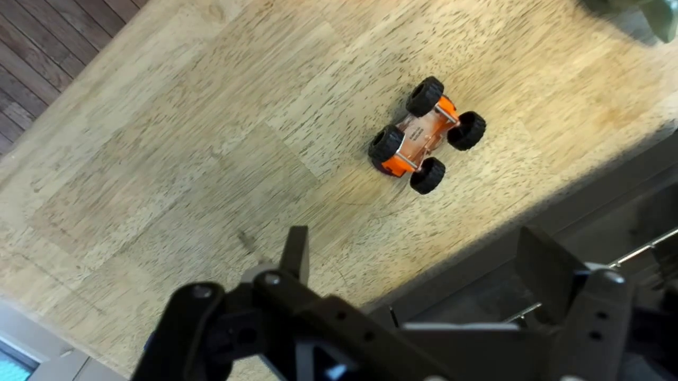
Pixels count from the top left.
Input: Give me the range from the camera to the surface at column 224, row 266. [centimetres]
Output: Somewhere near 34.2 centimetres.
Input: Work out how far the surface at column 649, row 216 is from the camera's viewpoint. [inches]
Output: I'd say 11.5 inches.
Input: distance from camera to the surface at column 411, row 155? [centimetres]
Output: I'd estimate 29.6 centimetres.
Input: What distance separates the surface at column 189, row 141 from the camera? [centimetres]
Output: It's 29.6 centimetres away.
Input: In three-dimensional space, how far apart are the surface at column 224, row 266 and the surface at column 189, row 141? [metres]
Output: It comes to 0.115 metres.
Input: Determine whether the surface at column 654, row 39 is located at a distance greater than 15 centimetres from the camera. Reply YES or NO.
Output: YES
